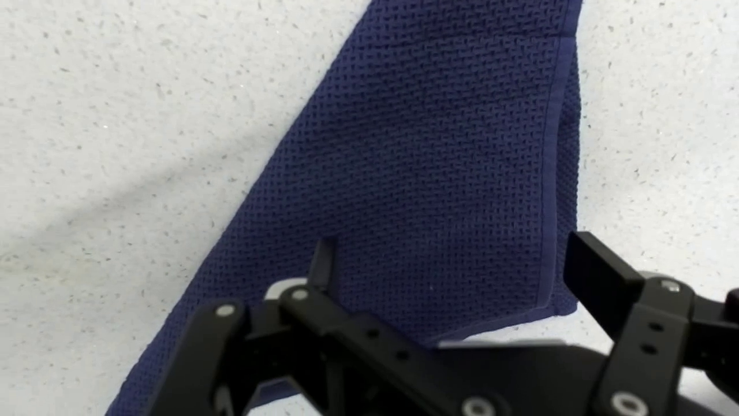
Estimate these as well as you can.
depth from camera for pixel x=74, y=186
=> 22.8 centimetres
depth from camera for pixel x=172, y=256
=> 25.0 centimetres
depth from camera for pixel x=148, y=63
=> 20.6 centimetres
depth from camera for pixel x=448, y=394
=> 7.2 centimetres
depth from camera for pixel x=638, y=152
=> 25.3 centimetres
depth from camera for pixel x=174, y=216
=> 24.0 centimetres
